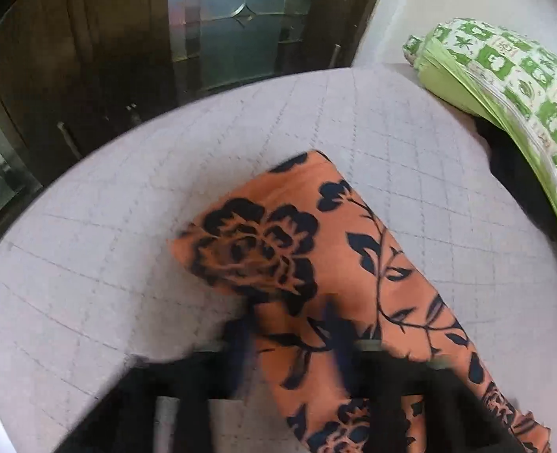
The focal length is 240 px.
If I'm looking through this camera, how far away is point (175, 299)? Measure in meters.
Approx. 0.131 meters.

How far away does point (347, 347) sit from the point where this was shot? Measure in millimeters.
Approx. 80 millimeters.

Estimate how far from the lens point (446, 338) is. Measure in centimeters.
Approx. 12.8 centimeters.

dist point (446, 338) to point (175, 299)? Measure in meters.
Approx. 0.186 meters.

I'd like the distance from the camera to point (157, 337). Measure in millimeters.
Approx. 119 millimeters.

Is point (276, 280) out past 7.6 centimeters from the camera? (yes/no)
Yes.

